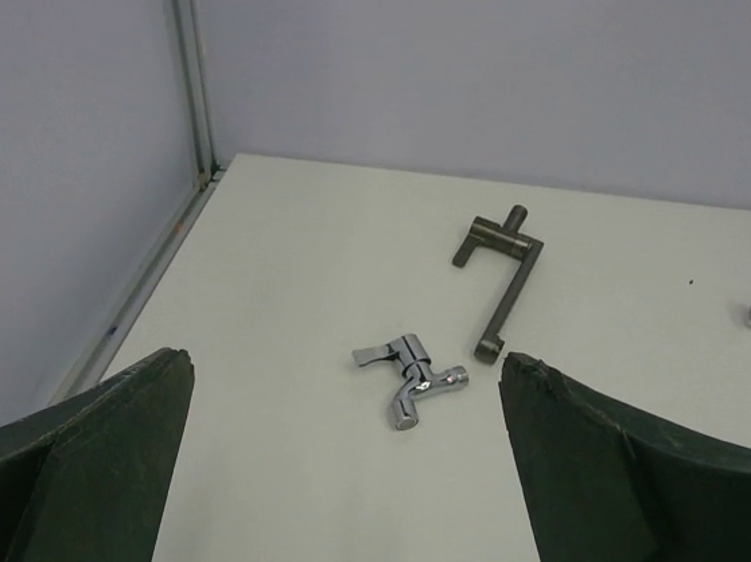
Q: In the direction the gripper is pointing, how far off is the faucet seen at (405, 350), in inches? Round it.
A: 7 inches
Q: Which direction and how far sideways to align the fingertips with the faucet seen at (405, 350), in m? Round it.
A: Right 0.05 meters
